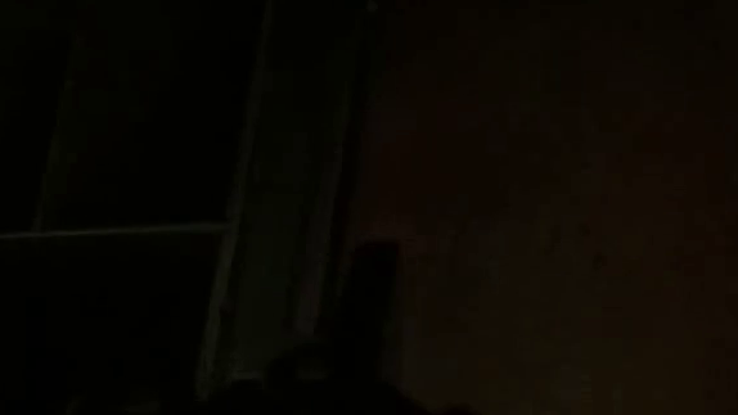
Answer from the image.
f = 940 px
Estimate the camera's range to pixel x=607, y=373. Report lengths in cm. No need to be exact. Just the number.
20

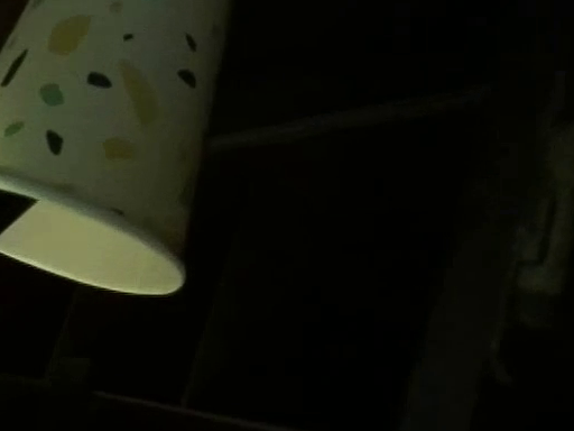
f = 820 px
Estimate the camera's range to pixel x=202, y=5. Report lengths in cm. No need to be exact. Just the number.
27

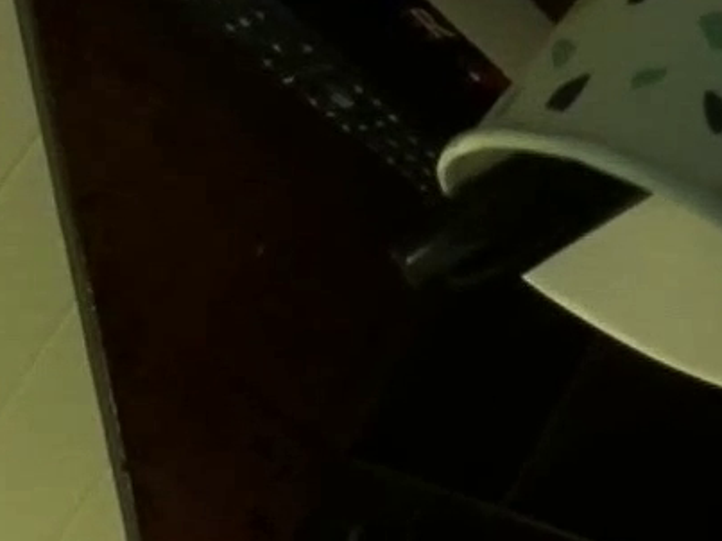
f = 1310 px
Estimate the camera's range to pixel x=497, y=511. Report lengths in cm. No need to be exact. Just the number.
44

